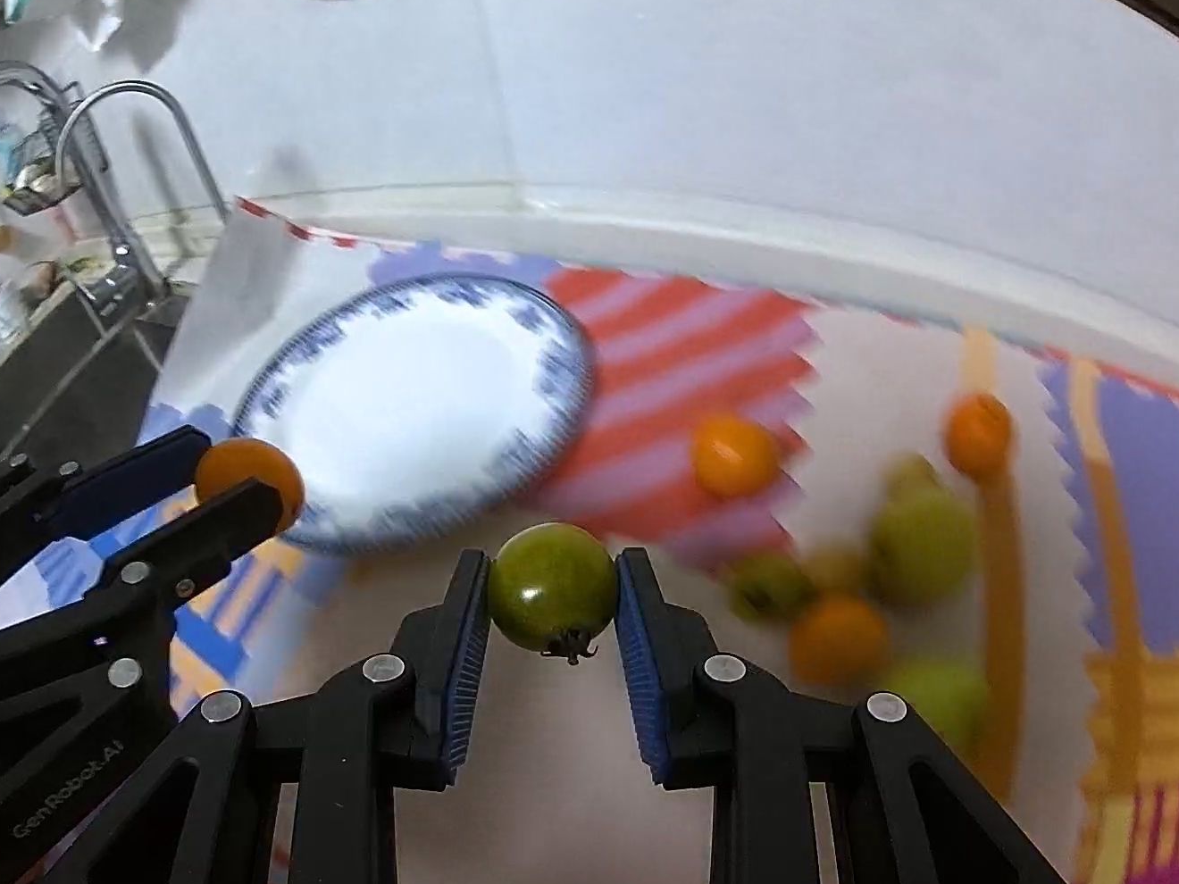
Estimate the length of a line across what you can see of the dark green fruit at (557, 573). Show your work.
Actual span ≈ 2.8 cm
Edge pixels: (531, 650), (574, 526)
Apparent span = √((574 − 531)² + (650 − 526)²) = 131 px
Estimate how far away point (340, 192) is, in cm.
42.9
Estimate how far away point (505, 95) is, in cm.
31.1
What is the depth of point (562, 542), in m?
0.111
